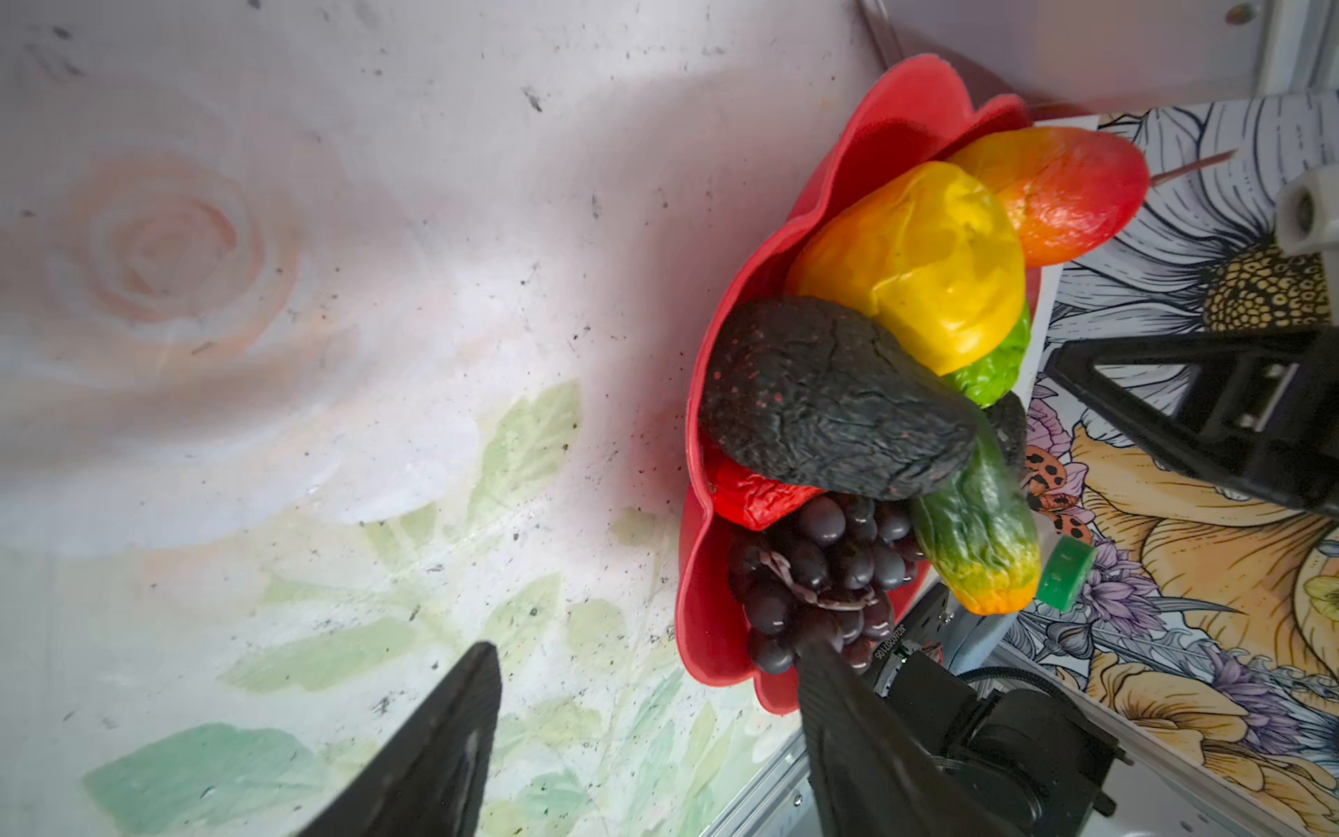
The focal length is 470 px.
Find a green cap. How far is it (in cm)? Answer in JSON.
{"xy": [1071, 556], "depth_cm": 26.4}
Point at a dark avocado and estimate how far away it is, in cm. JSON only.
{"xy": [825, 411], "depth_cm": 12.9}
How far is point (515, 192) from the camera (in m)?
0.131
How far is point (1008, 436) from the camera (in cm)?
23.0
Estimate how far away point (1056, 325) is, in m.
0.506
